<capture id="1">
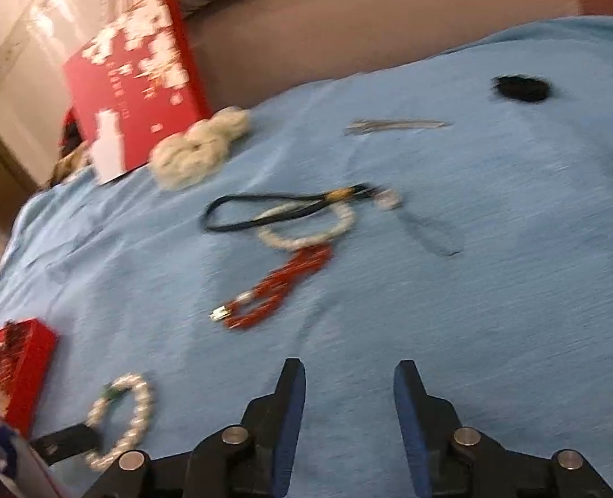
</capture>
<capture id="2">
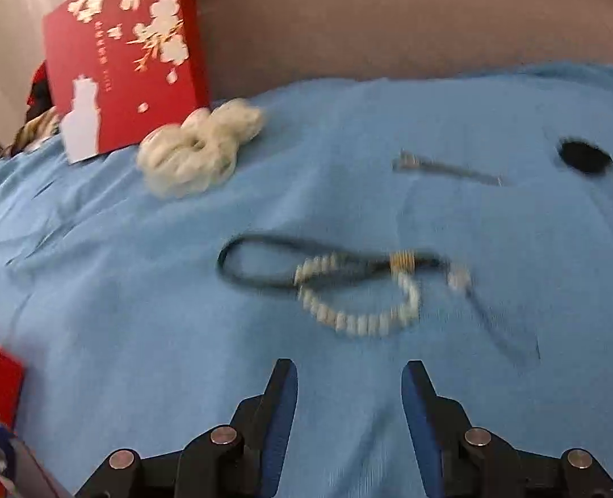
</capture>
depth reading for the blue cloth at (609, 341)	12.8 cm
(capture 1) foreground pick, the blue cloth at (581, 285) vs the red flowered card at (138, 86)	the blue cloth
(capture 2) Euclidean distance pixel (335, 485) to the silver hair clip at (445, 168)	21.5 cm
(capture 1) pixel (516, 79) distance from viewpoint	21.9 cm
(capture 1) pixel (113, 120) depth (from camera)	44.9 cm
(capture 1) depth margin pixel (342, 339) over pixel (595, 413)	7.6 cm
